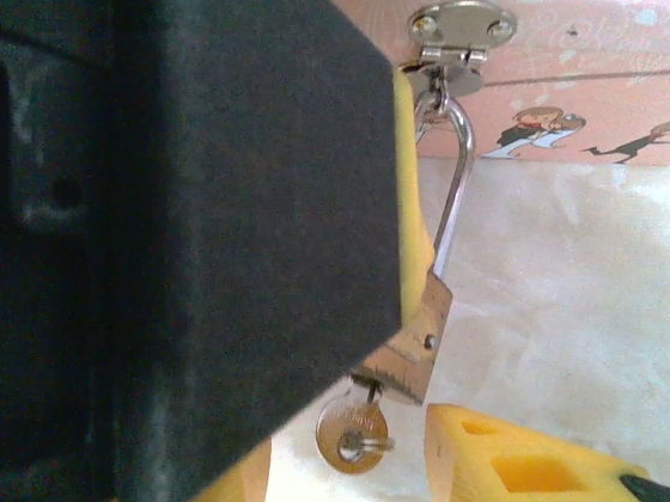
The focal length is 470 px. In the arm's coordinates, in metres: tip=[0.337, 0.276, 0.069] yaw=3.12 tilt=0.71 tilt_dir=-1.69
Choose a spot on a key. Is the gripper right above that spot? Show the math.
Key: at (348, 439)
Going straight down, the gripper lands at: (349, 427)
Error right in the image ≈ -0.001 m
Error up in the image ≈ -0.001 m
Image right, in the arm's axes = (cos(yaw), sin(yaw)) = (cos(3.12), sin(3.12)) = (-1.000, 0.022)
Image up, in the arm's axes = (-sin(yaw), cos(yaw)) = (-0.022, -1.000)
Move = error right × image right + error up × image up = -0.001 × (-1.000, 0.022) + (-0.001) × (-0.022, -1.000) = (0.001, 0.001) m
Target = tip + move = (0.337, 0.276) + (0.001, 0.001) = (0.338, 0.277) m
Length of the move = √(0.001² + 0.001²) = 0.001 m
Lined up (within 0.02 m)? 0.001 < 0.02, so yes
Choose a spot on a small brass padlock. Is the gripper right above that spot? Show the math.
Small brass padlock: at (424, 338)
Going straight down, the gripper lands at: (349, 427)
Error right in the image ≈ 0.014 m
Error up in the image ≈ 0.017 m
Image right, in the arm's axes = (cos(yaw), sin(yaw)) = (cos(3.12), sin(3.12)) = (-1.000, 0.022)
Image up, in the arm's axes = (-sin(yaw), cos(yaw)) = (-0.022, -1.000)
Move = error right × image right + error up × image up = 0.014 × (-1.000, 0.022) + 0.017 × (-0.022, -1.000) = (-0.014, -0.017) m
Target = tip + move = (0.337, 0.276) + (-0.014, -0.017) = (0.323, 0.259) m
Length of the move = √((-0.014)² + (-0.017)²) = 0.022 m
Lined up (within 0.02 m)? 0.022 ≥ 0.02, so no
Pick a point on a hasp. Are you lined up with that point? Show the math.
Hasp: at (456, 28)
Going straight down, the gripper lands at: (349, 427)
Error right in the image ≈ 0.020 m
Error up in the image ≈ 0.078 m
Image right, in the arm's axes = (cos(yaw), sin(yaw)) = (cos(3.12), sin(3.12)) = (-1.000, 0.022)
Image up, in the arm's axes = (-sin(yaw), cos(yaw)) = (-0.022, -1.000)
Move = error right × image right + error up × image up = 0.020 × (-1.000, 0.022) + 0.078 × (-0.022, -1.000) = (-0.022, -0.078) m
Target = tip + move = (0.337, 0.276) + (-0.022, -0.078) = (0.315, 0.198) m
Length of the move = √((-0.022)² + (-0.078)²) = 0.081 m
Lined up (within 0.02 m)? 0.081 ≥ 0.02, so no
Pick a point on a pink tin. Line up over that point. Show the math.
Pink tin: at (585, 90)
Going straight down, the gripper lands at: (349, 427)
Error right in the image ≈ 0.062 m
Error up in the image ≈ 0.081 m
Image right, in the arm's axes = (cos(yaw), sin(yaw)) = (cos(3.12), sin(3.12)) = (-1.000, 0.022)
Image up, in the arm's axes = (-sin(yaw), cos(yaw)) = (-0.022, -1.000)
Move = error right × image right + error up × image up = 0.062 × (-1.000, 0.022) + 0.081 × (-0.022, -1.000) = (-0.064, -0.080) m
Target = tip + move = (0.337, 0.276) + (-0.064, -0.080) = (0.273, 0.196) m
Length of the move = √((-0.064)² + (-0.080)²) = 0.102 m
Lined up before moving (within 0.02 m)? 0.102 ≥ 0.02, so no
